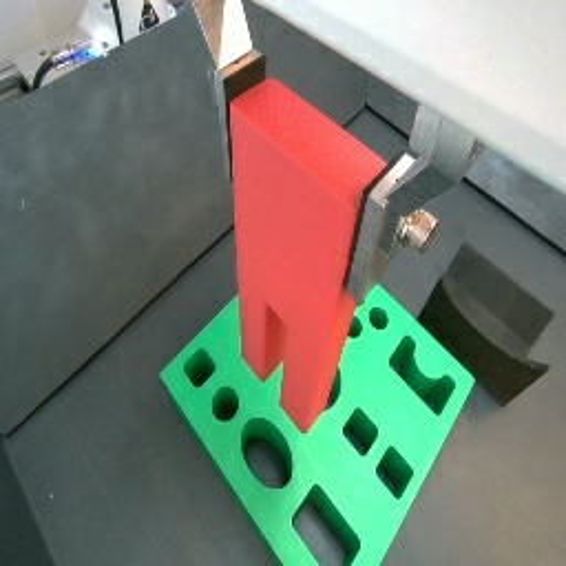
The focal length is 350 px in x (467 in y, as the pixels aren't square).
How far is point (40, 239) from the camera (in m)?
0.356
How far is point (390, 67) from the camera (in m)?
0.076
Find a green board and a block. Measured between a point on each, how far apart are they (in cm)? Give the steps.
Green board: at (396, 399), depth ≈ 34.3 cm
Block: at (301, 180), depth ≈ 12.5 cm
Difference across the image ≈ 15.8 cm
Depth difference = 34.3 - 12.5 = 21.8 cm
Distance = sqrt(difference across the image^2 + depth difference^2) = sqrt(15.8^2 + 21.8^2) = 26.9 cm
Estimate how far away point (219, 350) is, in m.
0.358
